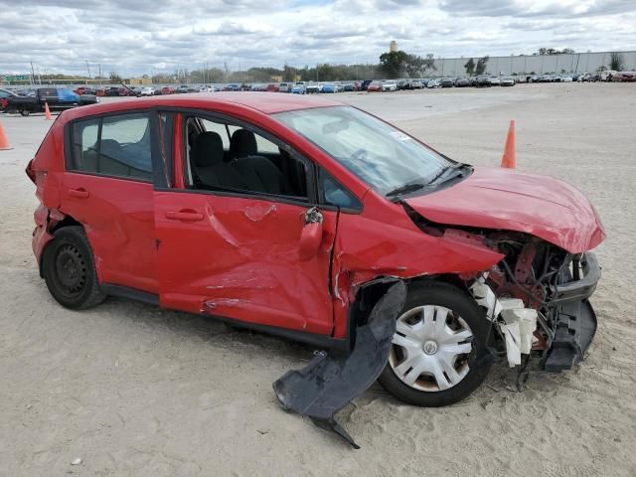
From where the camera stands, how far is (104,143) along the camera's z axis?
14.4 feet

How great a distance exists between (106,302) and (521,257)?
3.50 m

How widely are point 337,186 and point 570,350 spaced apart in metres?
1.64

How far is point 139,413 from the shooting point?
3258mm

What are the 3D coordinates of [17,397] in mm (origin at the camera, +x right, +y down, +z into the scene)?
(-1853, 983, 3473)

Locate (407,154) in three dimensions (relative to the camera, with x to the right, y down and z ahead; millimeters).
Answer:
(657, -613, 4113)

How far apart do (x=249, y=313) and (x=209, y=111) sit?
137 cm

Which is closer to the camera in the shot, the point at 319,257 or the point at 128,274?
the point at 319,257

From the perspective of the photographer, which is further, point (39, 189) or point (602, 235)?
point (39, 189)

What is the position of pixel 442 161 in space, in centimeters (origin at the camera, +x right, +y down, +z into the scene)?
(97, -60, 436)

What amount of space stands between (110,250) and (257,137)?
143 cm

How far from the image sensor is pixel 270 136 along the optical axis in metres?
3.55

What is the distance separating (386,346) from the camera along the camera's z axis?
312cm

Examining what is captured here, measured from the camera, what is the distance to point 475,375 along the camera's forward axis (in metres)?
3.16

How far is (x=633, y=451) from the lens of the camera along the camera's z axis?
9.27 ft

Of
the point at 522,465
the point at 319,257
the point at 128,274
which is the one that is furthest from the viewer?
the point at 128,274

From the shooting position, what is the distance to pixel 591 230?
329 cm

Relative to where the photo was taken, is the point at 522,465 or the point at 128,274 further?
the point at 128,274

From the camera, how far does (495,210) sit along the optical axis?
3.12 m

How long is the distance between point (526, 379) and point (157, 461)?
2154mm

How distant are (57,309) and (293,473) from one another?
2.97 m

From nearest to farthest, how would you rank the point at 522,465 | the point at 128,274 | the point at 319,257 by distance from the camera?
1. the point at 522,465
2. the point at 319,257
3. the point at 128,274

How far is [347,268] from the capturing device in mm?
3189
